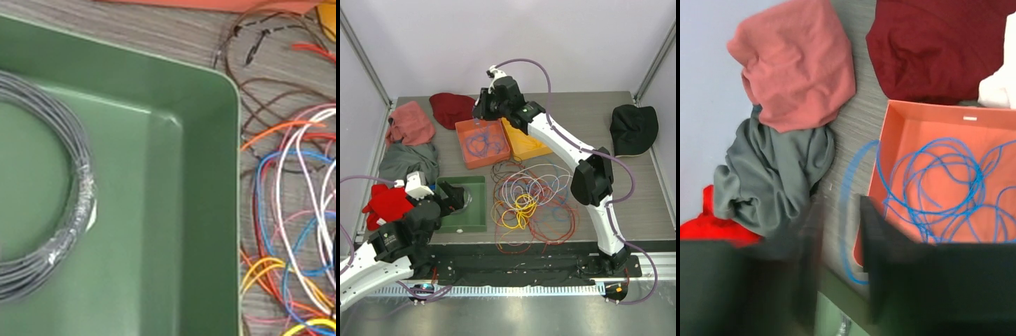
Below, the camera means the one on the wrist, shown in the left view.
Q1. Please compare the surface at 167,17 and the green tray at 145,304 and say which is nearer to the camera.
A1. The green tray at 145,304.

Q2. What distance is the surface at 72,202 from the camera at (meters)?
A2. 0.315 m.

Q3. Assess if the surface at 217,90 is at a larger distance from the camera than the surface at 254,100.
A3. No.

